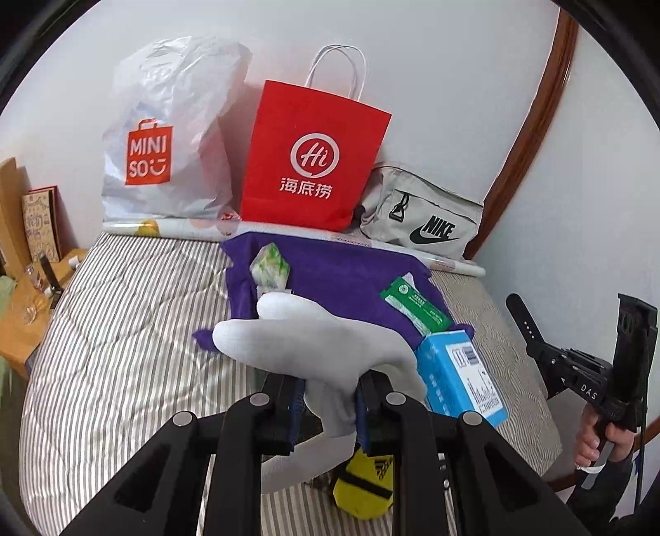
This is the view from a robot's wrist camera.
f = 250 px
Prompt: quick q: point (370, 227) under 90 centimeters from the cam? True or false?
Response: true

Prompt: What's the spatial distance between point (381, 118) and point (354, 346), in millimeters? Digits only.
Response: 425

